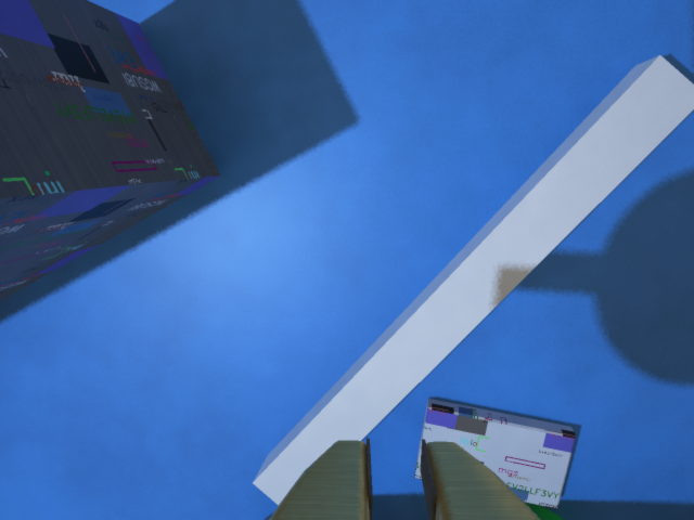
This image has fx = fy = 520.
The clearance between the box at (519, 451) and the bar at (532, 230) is 1.4 cm.
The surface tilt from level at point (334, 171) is 0 degrees.
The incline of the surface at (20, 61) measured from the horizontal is 90 degrees.
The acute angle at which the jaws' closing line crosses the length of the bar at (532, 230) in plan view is 50 degrees.
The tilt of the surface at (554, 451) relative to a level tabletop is 0 degrees.
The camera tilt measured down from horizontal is 75 degrees.
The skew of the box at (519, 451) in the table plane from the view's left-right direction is 8 degrees.
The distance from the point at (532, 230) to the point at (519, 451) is 9.5 cm.
